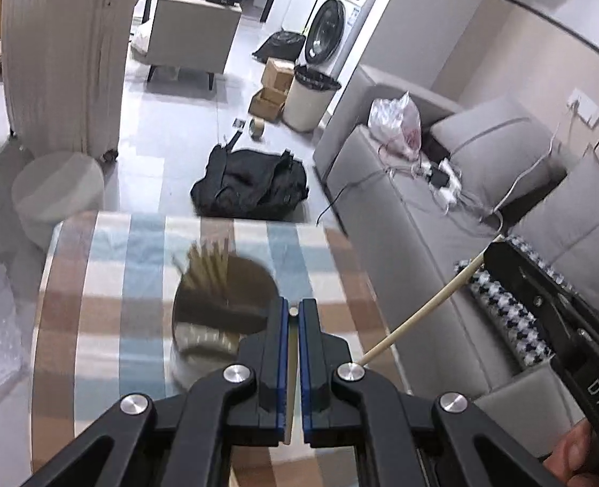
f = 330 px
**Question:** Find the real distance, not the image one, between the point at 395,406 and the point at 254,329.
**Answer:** 29.2cm.

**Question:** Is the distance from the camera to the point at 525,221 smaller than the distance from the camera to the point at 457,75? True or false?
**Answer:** True.

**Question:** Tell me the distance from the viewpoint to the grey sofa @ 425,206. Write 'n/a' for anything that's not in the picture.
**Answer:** 91.3cm.

